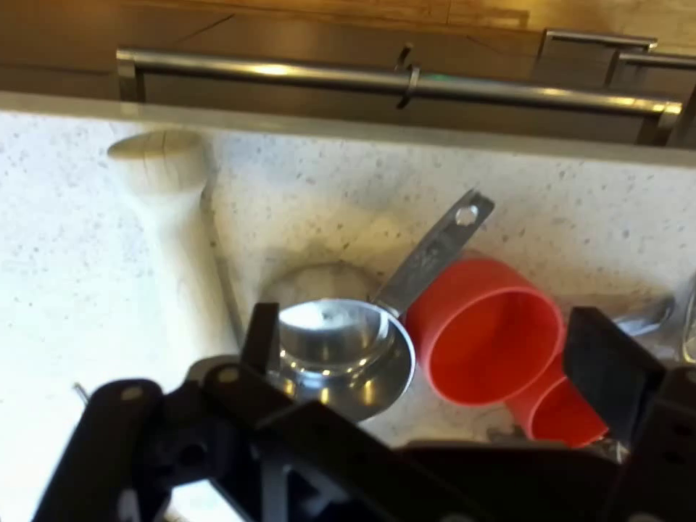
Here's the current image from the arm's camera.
* **the metal measuring cup seen at (x=336, y=367) depth (from camera) (millimeters):** 303
* **point (x=55, y=104) depth (from camera) (millimeters):** 253
* **point (x=650, y=201) depth (from camera) (millimeters):** 290
